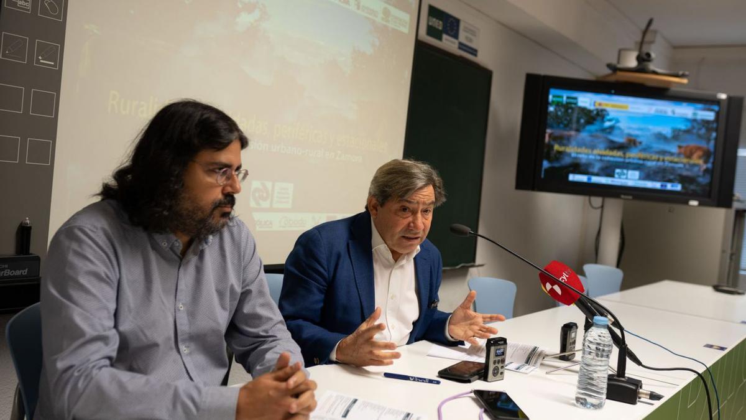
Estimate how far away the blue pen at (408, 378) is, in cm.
173.8
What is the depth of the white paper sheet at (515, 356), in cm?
209.6
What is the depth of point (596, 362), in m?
1.691
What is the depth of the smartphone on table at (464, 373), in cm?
180.9
